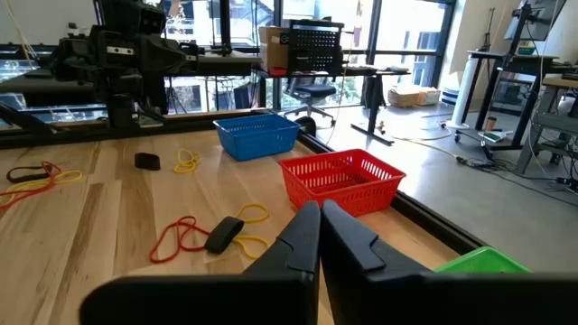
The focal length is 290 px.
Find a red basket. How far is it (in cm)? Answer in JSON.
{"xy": [346, 176], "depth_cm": 49.5}
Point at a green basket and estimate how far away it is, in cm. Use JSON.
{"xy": [486, 260], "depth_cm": 26.1}
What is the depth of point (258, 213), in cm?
40.8
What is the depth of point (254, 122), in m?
0.662
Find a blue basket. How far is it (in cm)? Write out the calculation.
Location: (256, 136)
Edge pixels: (221, 141), (297, 132)
Size in the image = √((297 − 221)² + (141 − 132)²) = 77 px
Physical size ≈ 15.5 cm
Distance from the camera = focal length × physical size / size in the image = 290 × 15.5 / 77 = 58.4 cm
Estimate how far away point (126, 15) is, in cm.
52.5
